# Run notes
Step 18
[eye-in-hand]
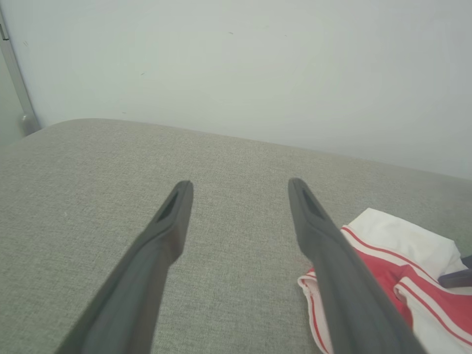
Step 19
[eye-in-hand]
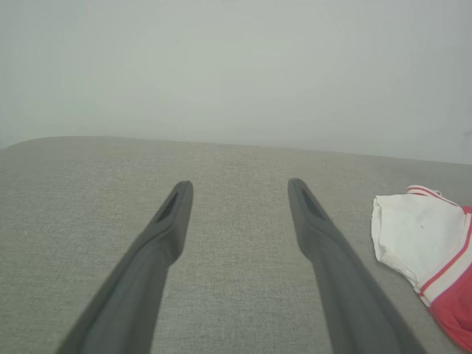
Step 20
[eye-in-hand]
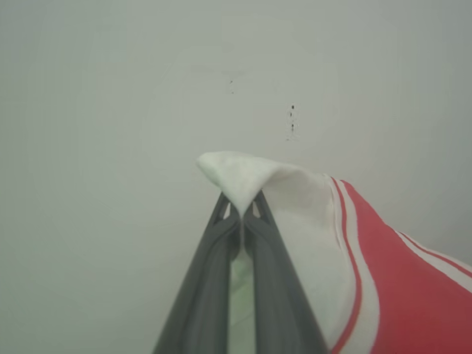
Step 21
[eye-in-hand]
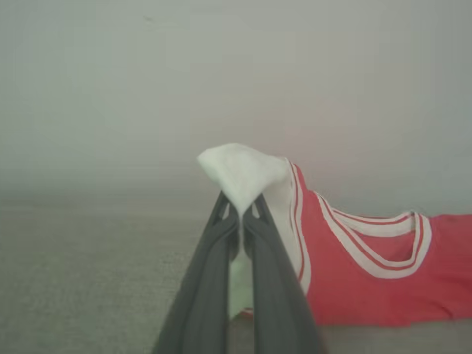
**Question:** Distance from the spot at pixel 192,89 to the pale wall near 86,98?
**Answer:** 14 centimeters.

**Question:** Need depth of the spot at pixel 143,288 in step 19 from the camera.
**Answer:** 6 centimeters.

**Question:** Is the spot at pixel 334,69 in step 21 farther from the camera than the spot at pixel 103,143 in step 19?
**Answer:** No.

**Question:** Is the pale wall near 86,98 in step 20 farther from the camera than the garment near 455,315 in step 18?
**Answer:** Yes.

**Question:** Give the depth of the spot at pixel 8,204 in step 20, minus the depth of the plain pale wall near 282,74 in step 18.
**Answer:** -21 centimeters.

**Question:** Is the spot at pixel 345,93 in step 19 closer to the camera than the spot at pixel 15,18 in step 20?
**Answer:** No.

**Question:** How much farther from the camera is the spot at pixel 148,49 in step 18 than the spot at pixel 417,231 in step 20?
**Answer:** 18 centimeters.

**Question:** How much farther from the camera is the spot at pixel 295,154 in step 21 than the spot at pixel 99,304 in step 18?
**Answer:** 31 centimeters.

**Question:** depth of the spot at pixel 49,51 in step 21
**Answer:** 29 centimeters.

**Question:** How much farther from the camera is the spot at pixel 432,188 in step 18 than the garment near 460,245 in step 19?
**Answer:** 12 centimeters.

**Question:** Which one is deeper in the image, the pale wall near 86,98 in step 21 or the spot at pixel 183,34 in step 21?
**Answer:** The pale wall near 86,98 in step 21.

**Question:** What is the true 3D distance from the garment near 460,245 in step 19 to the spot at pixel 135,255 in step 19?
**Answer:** 33 centimeters.

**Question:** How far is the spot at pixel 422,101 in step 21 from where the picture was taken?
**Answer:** 32 centimeters.

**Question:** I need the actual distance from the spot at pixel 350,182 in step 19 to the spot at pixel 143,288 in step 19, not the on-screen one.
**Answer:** 38 centimeters.

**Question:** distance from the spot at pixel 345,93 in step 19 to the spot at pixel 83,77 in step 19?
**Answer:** 65 centimeters.

